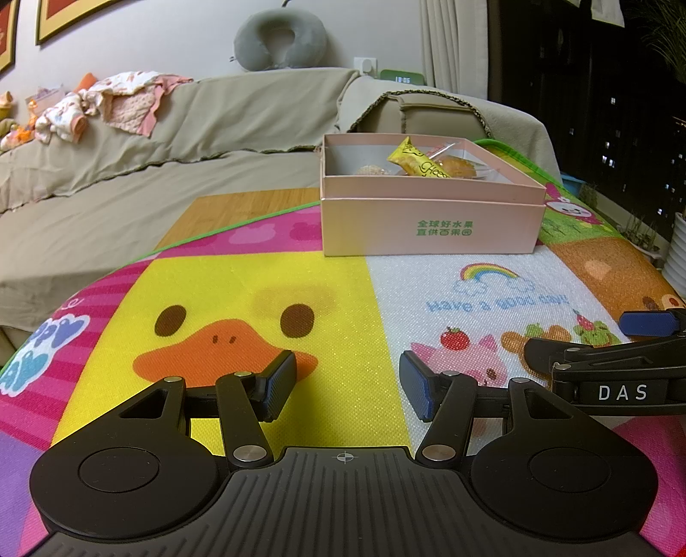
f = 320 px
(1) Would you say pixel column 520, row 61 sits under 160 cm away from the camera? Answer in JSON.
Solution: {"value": true}
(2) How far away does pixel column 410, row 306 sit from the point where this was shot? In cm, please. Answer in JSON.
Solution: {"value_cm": 20.5}
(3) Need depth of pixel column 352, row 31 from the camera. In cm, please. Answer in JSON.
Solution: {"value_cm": 97.0}
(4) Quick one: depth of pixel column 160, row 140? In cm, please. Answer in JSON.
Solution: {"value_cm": 68.7}
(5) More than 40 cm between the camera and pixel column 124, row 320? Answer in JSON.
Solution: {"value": false}
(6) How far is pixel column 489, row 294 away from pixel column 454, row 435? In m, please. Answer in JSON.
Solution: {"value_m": 0.168}
